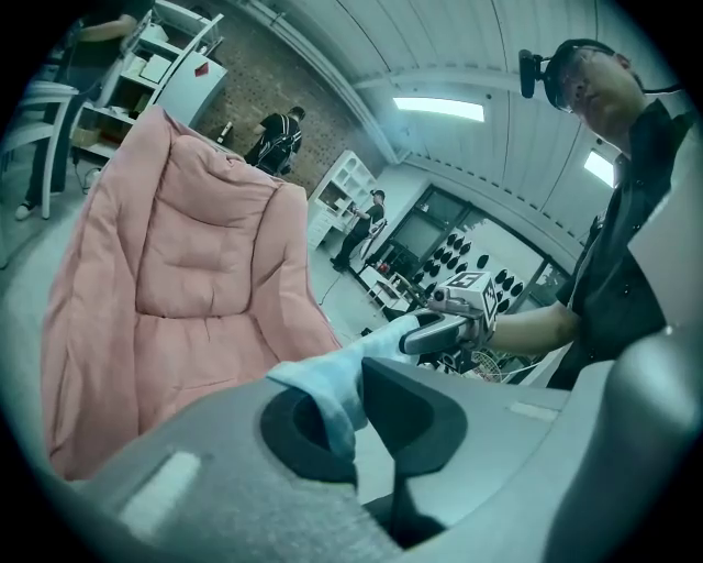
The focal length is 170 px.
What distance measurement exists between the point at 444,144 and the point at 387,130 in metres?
1.180

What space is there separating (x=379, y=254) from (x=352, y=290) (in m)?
1.189

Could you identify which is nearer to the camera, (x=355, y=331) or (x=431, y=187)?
(x=355, y=331)

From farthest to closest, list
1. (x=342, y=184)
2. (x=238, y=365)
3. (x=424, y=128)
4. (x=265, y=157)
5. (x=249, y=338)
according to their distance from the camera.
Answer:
1. (x=342, y=184)
2. (x=424, y=128)
3. (x=265, y=157)
4. (x=249, y=338)
5. (x=238, y=365)

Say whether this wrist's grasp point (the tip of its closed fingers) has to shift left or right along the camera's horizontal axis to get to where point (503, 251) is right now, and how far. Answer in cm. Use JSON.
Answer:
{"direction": "right", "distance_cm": 238.3}

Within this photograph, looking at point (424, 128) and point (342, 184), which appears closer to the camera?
point (424, 128)

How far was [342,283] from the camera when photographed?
2.539 metres

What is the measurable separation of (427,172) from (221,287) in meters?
3.571

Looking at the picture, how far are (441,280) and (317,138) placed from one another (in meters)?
3.202

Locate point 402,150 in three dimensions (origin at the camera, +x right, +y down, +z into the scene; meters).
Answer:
(0.982, -2.627, 2.940)

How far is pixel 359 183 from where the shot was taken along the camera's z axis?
3071 millimetres

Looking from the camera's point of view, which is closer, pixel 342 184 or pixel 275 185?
pixel 275 185

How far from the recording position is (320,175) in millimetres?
2780

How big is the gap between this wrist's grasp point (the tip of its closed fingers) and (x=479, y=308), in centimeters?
19.0

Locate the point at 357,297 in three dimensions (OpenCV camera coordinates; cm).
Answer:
(2.8, 32.9, 245.6)

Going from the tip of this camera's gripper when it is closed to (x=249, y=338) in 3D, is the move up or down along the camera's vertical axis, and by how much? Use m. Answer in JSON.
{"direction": "down", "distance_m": 0.131}

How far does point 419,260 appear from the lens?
2.907 metres

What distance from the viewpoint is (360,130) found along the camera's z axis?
8.364 ft

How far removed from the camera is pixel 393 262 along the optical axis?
3.170 metres

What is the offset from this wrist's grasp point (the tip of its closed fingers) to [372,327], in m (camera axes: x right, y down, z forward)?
(0.203, 0.580, 1.866)

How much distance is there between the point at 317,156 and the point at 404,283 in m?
2.618

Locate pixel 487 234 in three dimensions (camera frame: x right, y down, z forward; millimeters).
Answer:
(2211, -683, 2336)

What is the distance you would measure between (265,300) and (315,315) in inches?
6.85

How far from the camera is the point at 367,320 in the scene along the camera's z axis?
2.039 meters

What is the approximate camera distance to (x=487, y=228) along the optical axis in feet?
7.710

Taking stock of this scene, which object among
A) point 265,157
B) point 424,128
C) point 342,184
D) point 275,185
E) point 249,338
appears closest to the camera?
point 249,338

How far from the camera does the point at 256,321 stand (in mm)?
468
